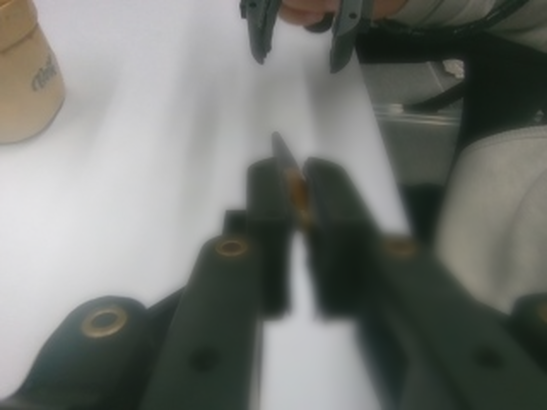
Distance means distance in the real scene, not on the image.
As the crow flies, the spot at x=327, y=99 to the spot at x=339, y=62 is 155 mm.
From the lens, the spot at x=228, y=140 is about 266 mm away.
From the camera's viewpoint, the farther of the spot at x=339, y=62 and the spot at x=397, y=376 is the spot at x=339, y=62.
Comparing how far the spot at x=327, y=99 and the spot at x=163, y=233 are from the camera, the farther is the spot at x=327, y=99.
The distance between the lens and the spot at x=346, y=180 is 103 mm.
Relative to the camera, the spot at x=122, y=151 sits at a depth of 251 mm.
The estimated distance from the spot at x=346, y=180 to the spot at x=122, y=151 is 195 mm.
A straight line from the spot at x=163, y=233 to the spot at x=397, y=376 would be 167 mm long.
